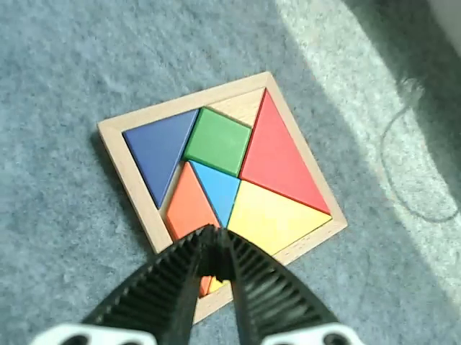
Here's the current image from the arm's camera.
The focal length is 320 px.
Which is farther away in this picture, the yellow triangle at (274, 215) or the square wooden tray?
The yellow triangle.
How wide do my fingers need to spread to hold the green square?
~36 mm.
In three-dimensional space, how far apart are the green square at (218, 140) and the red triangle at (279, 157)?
~43 mm.
